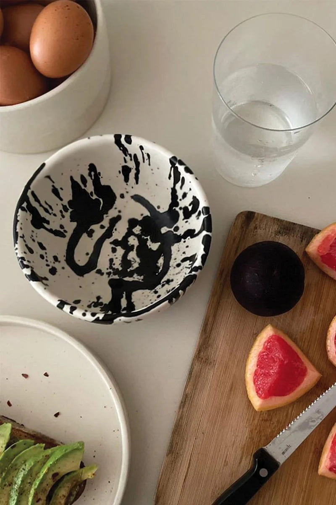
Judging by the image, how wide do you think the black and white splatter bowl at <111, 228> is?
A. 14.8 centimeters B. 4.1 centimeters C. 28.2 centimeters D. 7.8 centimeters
A
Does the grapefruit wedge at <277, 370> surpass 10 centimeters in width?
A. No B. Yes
A
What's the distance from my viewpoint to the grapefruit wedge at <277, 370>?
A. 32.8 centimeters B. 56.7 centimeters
B
